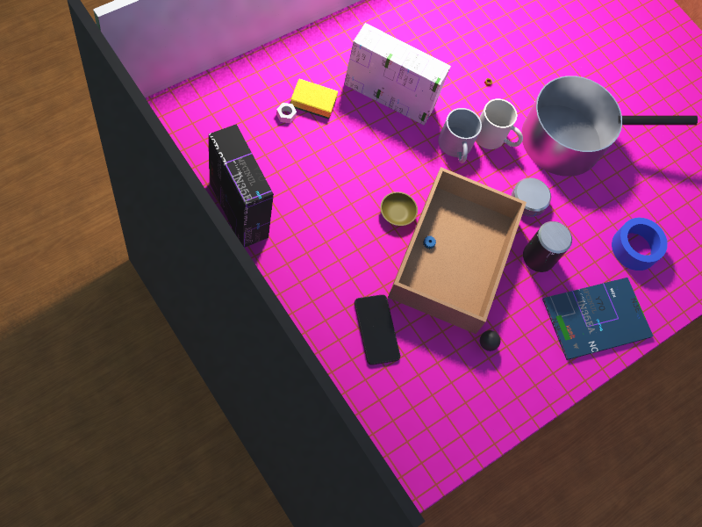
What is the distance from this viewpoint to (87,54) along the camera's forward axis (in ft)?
5.46

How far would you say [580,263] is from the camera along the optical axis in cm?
192.8

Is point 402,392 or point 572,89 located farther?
point 572,89

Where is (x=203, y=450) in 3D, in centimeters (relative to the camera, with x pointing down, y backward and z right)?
(52.4, -245.3, -41.6)

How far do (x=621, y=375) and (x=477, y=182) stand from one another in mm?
1134

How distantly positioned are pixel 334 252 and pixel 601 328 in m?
0.59

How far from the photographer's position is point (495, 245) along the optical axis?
1913mm

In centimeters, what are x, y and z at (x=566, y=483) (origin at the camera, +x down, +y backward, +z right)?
(64.4, -255.7, 63.2)

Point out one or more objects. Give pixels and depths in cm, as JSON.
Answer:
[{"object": "book", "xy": [597, 318], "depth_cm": 187.0}, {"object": "mug", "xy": [500, 118], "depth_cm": 201.5}]

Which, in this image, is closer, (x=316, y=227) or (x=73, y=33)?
(x=316, y=227)

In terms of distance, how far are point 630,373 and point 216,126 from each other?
1.55 metres

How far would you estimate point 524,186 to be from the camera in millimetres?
1946

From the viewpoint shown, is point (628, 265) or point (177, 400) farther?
point (177, 400)

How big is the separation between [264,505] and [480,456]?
0.90 m

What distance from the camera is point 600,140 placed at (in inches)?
80.99

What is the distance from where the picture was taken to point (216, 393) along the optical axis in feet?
8.00

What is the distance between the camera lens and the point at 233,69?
6.581ft

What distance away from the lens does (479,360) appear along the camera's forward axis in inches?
71.05
